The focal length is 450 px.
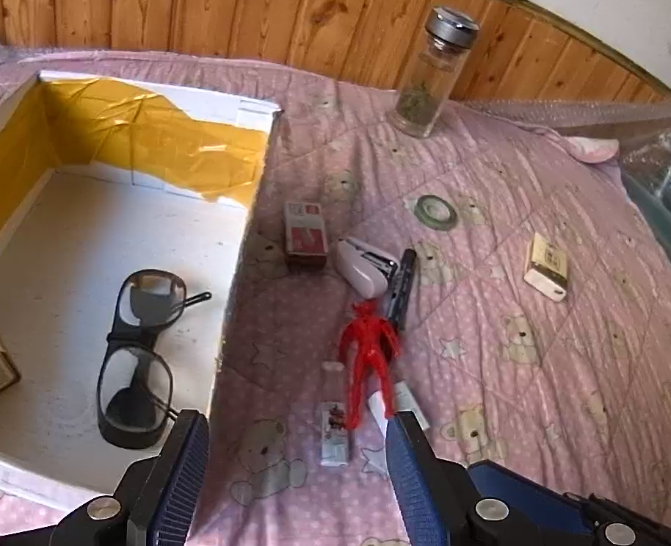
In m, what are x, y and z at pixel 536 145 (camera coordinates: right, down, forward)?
(0.371, -0.237, 0.755)

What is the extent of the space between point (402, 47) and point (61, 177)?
21.15 inches

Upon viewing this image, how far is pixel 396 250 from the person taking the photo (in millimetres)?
458

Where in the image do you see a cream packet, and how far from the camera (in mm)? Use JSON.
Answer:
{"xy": [549, 265], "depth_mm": 487}

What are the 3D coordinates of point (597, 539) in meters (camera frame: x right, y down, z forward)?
(0.052, 0.049, 0.065)

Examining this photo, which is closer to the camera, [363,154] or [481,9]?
[363,154]

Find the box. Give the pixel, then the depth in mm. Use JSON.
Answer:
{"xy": [128, 228], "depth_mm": 378}

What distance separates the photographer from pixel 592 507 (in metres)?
0.147

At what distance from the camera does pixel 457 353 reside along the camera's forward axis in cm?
39.9

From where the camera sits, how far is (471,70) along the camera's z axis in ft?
2.304

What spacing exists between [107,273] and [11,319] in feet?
0.301

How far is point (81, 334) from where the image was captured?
30.3 cm

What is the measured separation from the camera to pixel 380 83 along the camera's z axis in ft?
2.320

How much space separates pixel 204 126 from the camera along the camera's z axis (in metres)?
0.362

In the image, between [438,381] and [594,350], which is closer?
[438,381]

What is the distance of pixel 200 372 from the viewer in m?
0.315

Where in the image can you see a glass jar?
(435,74)

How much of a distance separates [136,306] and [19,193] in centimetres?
16.6

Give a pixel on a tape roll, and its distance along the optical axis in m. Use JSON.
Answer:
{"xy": [435, 212], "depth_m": 0.519}

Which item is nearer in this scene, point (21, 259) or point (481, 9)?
point (21, 259)

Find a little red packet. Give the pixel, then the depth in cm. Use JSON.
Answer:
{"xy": [305, 234], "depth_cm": 41.3}

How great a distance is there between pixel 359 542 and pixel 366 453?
0.068m
